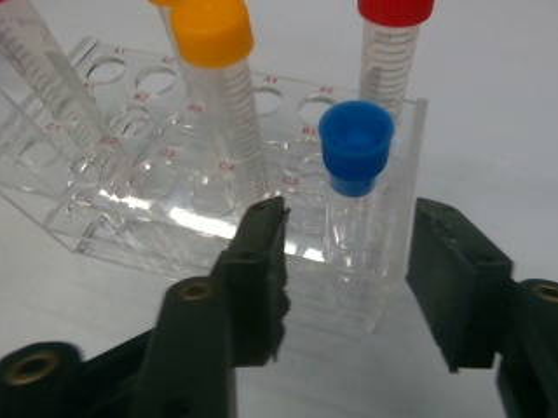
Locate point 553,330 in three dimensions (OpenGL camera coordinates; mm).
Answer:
(43, -19, -55)

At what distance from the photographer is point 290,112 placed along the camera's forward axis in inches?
5.83

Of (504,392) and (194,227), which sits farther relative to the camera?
(194,227)

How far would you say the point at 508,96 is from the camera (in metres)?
0.24

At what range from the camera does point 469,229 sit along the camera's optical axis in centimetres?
8.3

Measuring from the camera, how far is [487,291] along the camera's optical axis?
6.9 cm

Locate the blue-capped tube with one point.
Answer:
(356,175)

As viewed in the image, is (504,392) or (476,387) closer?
(504,392)

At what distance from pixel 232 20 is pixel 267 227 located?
55mm

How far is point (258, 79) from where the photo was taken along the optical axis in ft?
0.52

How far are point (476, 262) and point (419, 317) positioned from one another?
0.376 feet

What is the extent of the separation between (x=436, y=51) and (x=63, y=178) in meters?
0.25

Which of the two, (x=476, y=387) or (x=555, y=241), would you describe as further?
(x=555, y=241)

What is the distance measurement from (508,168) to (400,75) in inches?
5.41

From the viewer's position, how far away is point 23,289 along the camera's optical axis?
0.20 m

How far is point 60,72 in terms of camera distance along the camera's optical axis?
141 mm

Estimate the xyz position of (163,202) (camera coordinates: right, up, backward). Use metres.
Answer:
(-0.039, 0.002, -0.133)

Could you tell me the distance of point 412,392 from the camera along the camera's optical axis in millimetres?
157
